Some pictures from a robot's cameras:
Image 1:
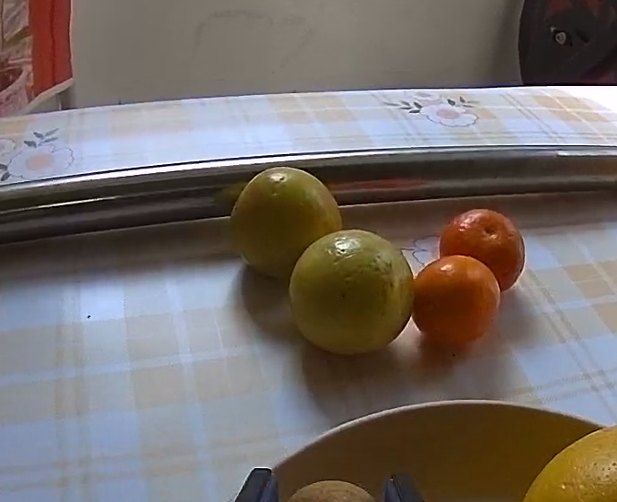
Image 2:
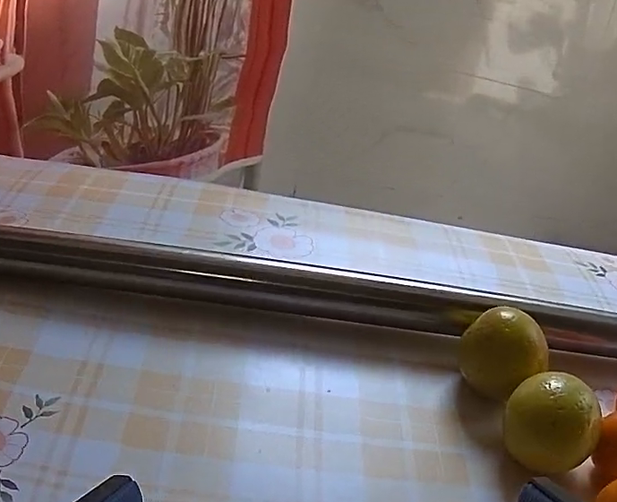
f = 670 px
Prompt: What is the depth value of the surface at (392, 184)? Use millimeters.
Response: 1543

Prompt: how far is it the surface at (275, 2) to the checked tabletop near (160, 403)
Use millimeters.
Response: 956

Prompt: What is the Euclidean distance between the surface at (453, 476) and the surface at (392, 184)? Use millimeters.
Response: 1289

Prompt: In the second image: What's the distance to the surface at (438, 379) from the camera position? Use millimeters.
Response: 344

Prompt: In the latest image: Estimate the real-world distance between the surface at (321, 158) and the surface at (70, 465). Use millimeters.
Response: 1295

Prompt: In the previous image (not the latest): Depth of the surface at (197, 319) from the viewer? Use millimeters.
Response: 273

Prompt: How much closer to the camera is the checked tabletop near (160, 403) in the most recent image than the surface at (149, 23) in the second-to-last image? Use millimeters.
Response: 1028

